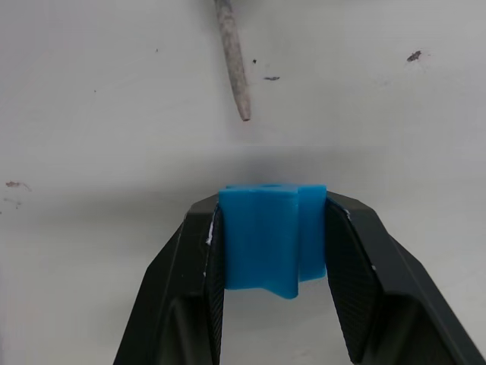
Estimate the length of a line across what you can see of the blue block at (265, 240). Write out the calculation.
Actual span ≈ 2.9 cm
Edges: (225, 240), (323, 242)
Apparent span = √((323 − 225)² + (242 − 240)²) = 98 px
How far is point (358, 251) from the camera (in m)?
0.065
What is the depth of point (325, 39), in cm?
11.9
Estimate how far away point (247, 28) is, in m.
0.114
